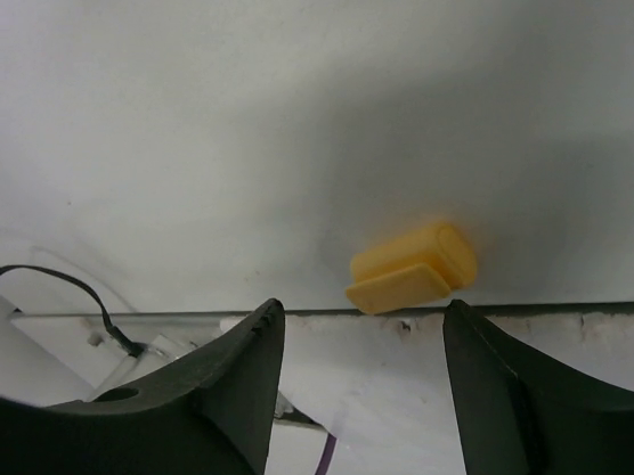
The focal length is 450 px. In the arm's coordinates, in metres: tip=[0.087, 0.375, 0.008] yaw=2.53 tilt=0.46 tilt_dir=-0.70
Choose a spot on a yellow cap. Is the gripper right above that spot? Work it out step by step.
Yellow cap: pixel (414, 269)
Going straight down, the gripper lands at: (373, 293)
Offset right in the picture: about 0.014 m
Offset up in the picture: about 0.018 m
Picture right, in the arm's axes = (cos(yaw), sin(yaw)) = (cos(2.53), sin(2.53)) = (-0.819, 0.574)
Picture up, in the arm's axes = (-sin(yaw), cos(yaw)) = (-0.574, -0.819)
Move = offset right * picture right + offset up * picture up = 0.014 * (-0.819, 0.574) + 0.018 * (-0.574, -0.819) = (-0.022, -0.007) m
New position = tip + move = (0.087, 0.375) + (-0.022, -0.007) = (0.065, 0.368) m
Length of the move = sqrt((-0.022)^2 + (-0.007)^2) = 0.023 m
Lined up (within 0.02 m)? 0.023 >= 0.02, so no
